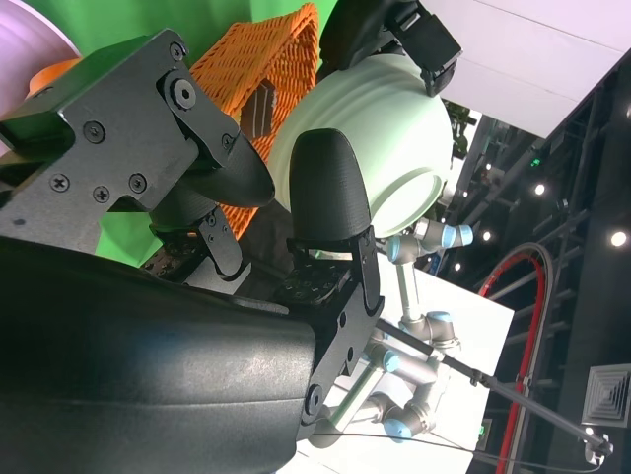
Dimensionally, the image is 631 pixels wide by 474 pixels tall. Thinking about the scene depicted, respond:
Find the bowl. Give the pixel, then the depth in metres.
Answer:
(380, 143), 0.320 metres

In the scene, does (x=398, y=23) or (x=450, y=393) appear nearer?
(x=398, y=23)

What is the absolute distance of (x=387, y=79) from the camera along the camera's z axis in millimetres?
325

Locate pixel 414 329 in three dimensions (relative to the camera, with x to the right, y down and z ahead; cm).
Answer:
(43.9, 43.5, 178.3)

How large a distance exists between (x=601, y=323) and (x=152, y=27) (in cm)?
402.7

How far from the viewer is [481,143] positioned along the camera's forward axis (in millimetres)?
5754

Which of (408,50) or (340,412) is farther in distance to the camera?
(340,412)

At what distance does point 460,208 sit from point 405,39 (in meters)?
6.33

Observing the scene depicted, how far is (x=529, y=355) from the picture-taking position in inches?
158.45

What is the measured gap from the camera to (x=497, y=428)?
14.550ft

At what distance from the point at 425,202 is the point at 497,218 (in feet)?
20.22

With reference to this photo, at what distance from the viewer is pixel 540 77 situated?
223.2 centimetres

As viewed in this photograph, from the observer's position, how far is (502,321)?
2.04 m

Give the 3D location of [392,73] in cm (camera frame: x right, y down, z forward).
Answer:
(6.2, -13.9, 32.6)

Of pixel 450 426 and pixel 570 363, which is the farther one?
pixel 570 363

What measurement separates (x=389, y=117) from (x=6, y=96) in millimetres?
264

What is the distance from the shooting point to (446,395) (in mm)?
1964

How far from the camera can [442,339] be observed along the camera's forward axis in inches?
70.06

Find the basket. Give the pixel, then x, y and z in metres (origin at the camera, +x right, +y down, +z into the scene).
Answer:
(261,59), at (-0.056, -0.169, 0.364)
